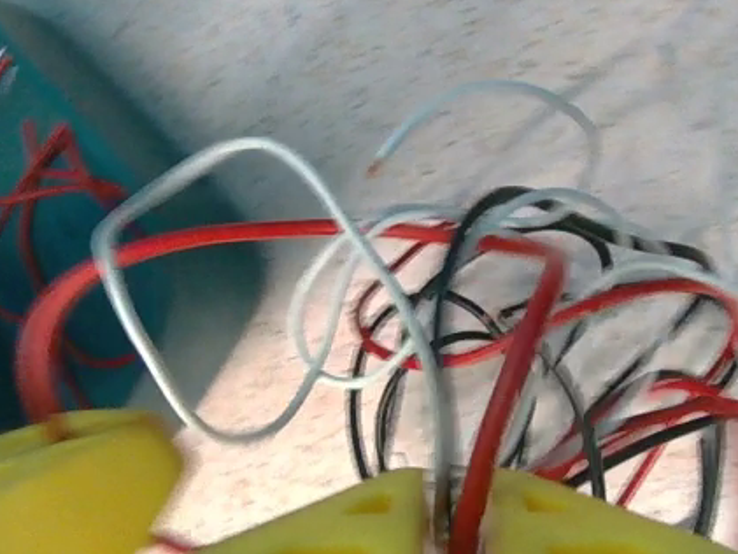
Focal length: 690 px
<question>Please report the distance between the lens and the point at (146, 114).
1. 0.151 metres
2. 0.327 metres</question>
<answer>2</answer>
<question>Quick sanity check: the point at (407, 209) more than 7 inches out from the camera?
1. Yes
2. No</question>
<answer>1</answer>
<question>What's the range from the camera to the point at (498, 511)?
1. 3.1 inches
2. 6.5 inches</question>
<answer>1</answer>
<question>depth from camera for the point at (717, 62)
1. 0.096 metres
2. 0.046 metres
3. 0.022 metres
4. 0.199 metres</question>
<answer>4</answer>
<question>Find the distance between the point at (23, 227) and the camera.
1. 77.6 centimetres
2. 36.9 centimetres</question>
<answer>2</answer>
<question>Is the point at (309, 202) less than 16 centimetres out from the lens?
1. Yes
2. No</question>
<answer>2</answer>
